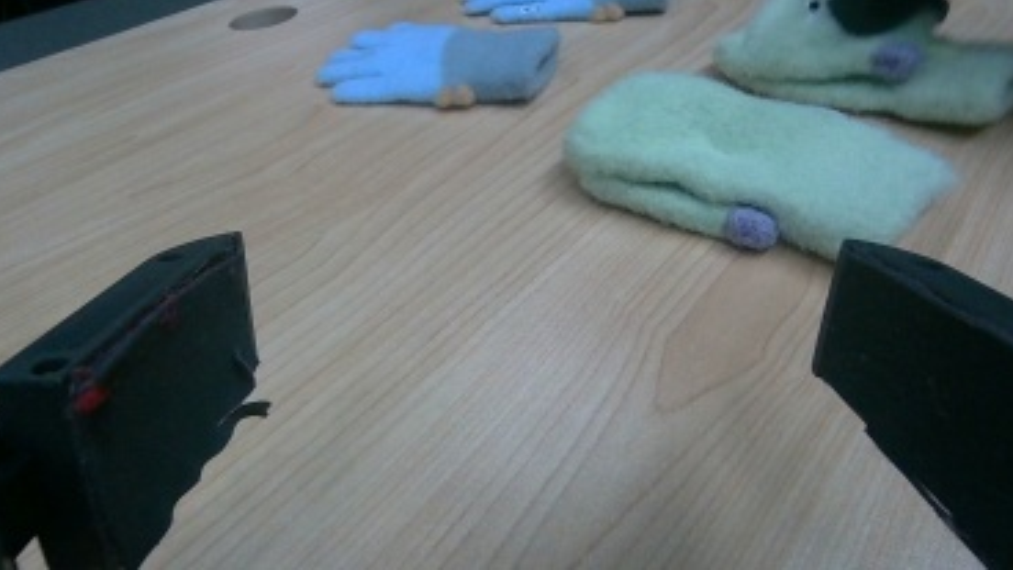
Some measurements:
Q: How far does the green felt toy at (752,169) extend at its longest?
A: 10.7 centimeters
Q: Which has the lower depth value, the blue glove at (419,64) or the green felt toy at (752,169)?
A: the green felt toy
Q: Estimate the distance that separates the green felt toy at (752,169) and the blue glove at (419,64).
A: 17.9 centimeters
